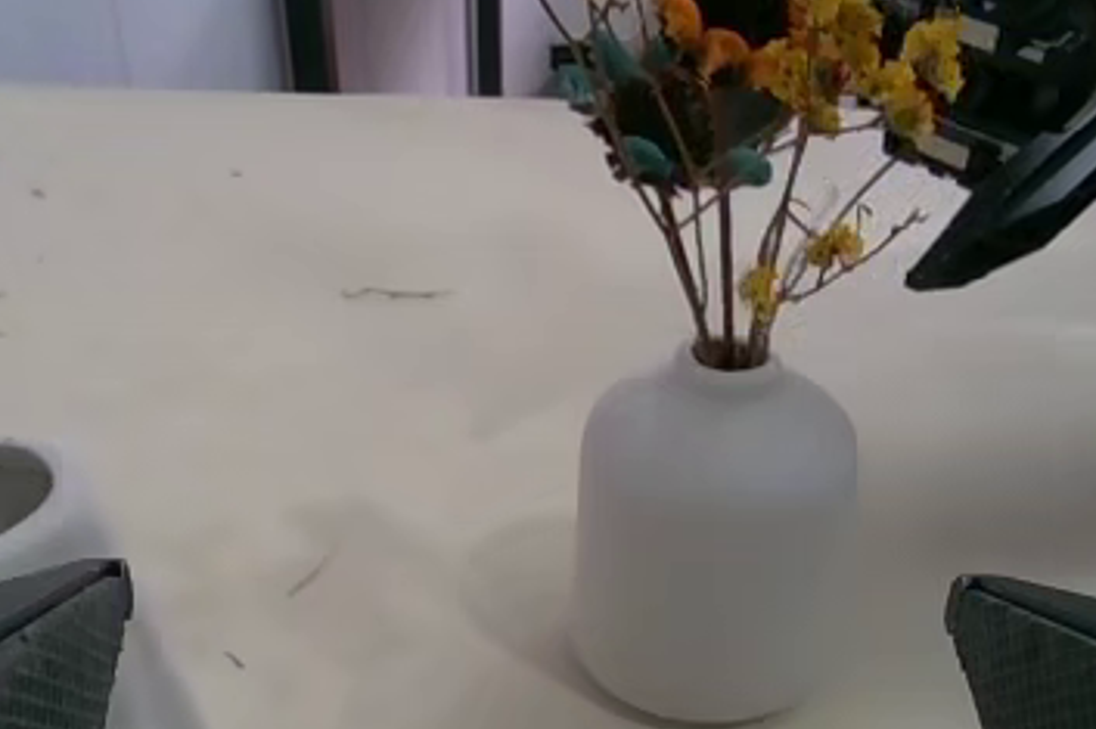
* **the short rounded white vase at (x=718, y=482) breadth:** 66mm
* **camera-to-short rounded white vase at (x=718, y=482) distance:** 282mm
